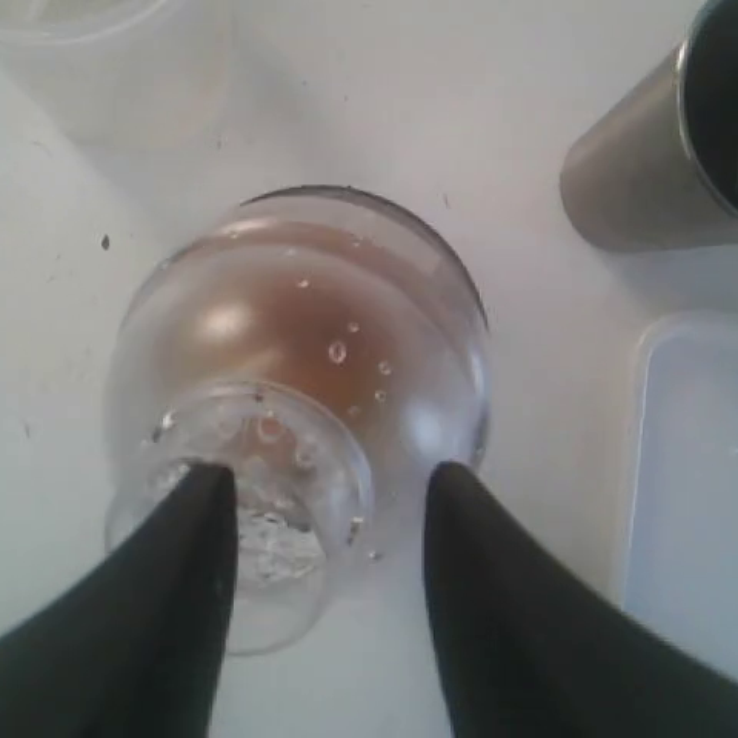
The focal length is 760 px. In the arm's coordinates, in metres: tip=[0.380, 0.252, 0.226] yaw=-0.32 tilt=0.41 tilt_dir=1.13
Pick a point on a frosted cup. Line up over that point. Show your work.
Frosted cup: pixel (129, 73)
Going straight down, the gripper lands at: (292, 435)
Gap right in the picture ~ -0.057 m
Gap up in the picture ~ 0.125 m
Picture right, in the arm's axes = (cos(yaw), sin(yaw)) = (cos(-0.32), sin(-0.32)) = (0.949, -0.315)
Picture up, in the arm's axes = (-sin(yaw), cos(yaw)) = (0.315, 0.949)
Move = gap right * picture right + gap up * picture up = -0.057 * (0.949, -0.315) + 0.125 * (0.315, 0.949) = (-0.015, 0.137) m
Goal = tip + move = (0.380, 0.252) + (-0.015, 0.137) = (0.365, 0.389) m
Distance to move = sqrt((-0.015)**2 + 0.137**2) = 0.138 m
Lined up before moving (within 0.02 m)? 0.138 >= 0.02, so no
